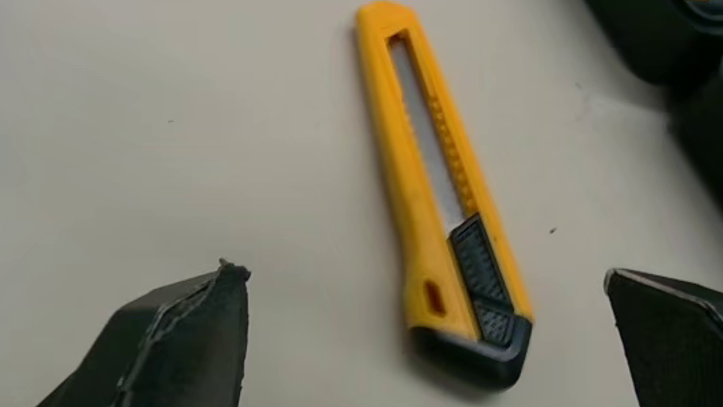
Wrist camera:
Q: Measure the width of the knife from the image. Measure in centimeters. Don't use digits.
A: Three centimetres.
Q: From the camera, how far is the knife? Measure in centimeters. Don't use digits.
A: Fourteen centimetres.
